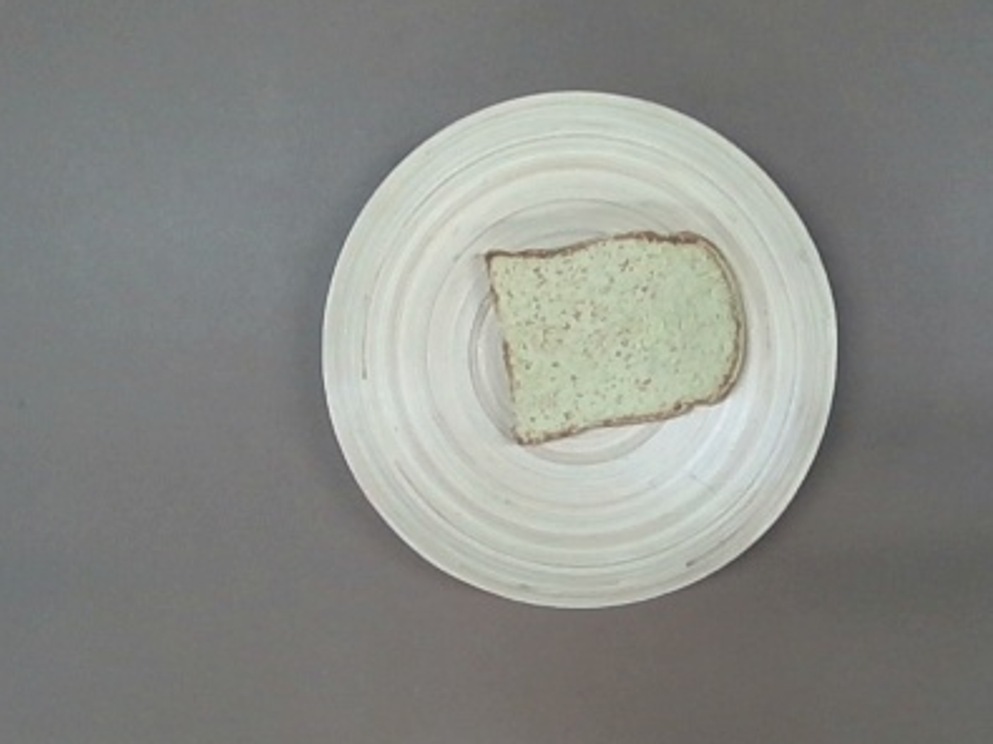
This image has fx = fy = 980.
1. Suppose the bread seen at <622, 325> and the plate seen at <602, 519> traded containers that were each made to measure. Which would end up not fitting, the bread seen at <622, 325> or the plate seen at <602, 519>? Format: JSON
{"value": "the plate"}
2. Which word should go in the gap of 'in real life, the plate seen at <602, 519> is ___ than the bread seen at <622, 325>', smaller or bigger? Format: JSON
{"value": "bigger"}
